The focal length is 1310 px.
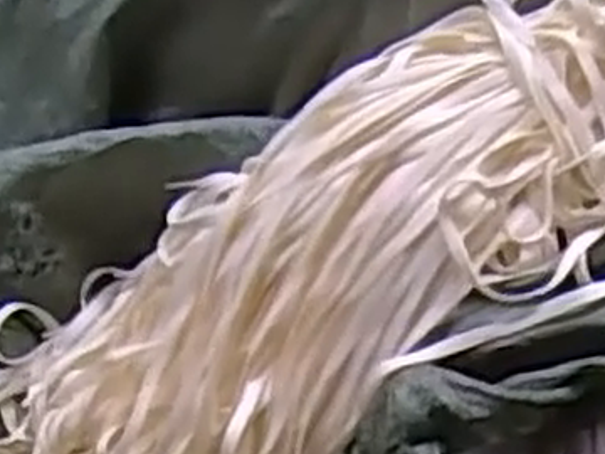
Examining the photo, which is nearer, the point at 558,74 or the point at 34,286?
the point at 558,74

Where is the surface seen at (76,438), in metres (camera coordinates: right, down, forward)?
(-0.138, 0.129, 0.791)

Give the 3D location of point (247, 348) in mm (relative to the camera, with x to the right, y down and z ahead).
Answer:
(-30, 68, 727)

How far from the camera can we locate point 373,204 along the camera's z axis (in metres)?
0.704

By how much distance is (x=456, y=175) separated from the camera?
2.280 feet

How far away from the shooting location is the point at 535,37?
0.723m

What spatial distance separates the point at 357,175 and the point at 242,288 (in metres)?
0.091

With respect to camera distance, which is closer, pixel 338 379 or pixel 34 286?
pixel 338 379

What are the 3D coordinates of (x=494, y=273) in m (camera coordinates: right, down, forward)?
(0.099, 0.024, 0.695)

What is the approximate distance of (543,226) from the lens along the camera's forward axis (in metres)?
0.703

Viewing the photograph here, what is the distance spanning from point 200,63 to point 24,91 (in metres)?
0.124

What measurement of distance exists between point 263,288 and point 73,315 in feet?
0.505

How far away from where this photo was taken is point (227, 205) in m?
0.756

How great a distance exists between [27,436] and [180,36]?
0.873 ft

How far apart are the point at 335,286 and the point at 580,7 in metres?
0.199

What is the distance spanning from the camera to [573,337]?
696 millimetres

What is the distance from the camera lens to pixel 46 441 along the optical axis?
802mm

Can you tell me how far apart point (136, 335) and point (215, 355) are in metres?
0.071

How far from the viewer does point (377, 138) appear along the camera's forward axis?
2.341ft

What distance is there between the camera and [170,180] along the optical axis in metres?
0.786
